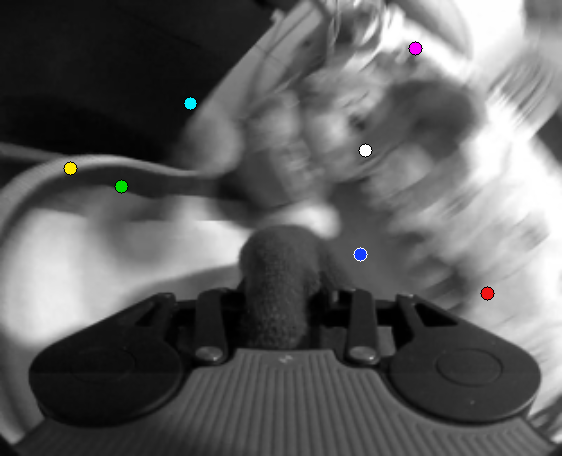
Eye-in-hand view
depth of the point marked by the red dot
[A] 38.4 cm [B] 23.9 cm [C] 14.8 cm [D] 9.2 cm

A

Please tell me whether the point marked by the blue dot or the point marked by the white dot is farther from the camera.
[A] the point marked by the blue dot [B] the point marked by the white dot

A

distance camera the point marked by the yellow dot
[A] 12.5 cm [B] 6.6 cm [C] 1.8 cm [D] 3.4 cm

A

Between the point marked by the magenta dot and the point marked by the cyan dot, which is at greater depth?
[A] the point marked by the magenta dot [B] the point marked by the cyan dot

A

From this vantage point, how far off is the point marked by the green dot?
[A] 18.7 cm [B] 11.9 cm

A

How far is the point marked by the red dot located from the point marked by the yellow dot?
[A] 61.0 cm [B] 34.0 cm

A

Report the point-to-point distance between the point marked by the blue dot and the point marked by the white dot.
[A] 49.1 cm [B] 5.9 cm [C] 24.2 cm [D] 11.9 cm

C

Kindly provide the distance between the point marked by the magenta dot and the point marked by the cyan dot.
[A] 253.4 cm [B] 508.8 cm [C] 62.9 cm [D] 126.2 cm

C

